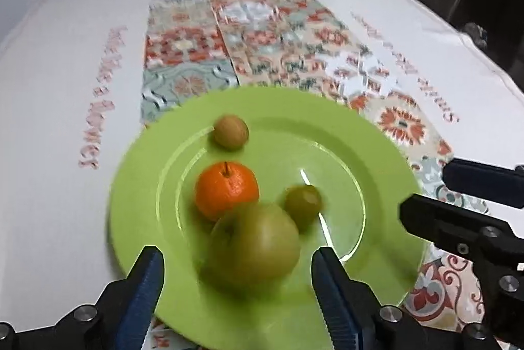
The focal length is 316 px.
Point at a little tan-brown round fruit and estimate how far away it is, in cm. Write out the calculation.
Pixel: (231, 131)
Endpoints: (213, 125), (248, 141)
Span in pixels = √((248 - 213)² + (141 - 125)²) = 38 px
Real span ≈ 2.9 cm
Depth = focal length × real span / span in pixels = 316 × 2.9 / 38 = 24.1 cm
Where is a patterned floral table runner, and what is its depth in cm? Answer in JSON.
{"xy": [242, 44], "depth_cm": 37.2}
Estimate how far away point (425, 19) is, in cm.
50.4
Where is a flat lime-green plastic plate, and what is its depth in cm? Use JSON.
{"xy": [373, 141], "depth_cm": 24.1}
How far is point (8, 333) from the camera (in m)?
0.061
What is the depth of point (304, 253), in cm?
19.6
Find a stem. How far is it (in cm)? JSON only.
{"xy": [226, 170], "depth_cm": 19.1}
